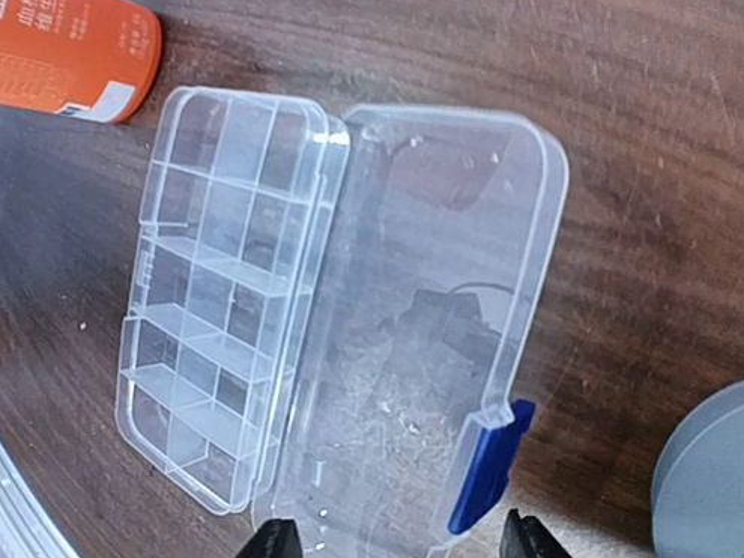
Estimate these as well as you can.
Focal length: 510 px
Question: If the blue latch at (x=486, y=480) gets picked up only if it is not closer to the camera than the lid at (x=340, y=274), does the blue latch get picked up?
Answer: no

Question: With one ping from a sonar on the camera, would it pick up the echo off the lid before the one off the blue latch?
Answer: no

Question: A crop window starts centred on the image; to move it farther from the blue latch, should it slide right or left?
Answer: left

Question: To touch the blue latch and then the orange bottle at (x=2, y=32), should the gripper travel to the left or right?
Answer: left

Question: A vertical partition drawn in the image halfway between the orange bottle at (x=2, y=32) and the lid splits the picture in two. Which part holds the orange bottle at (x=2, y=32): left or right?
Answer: left

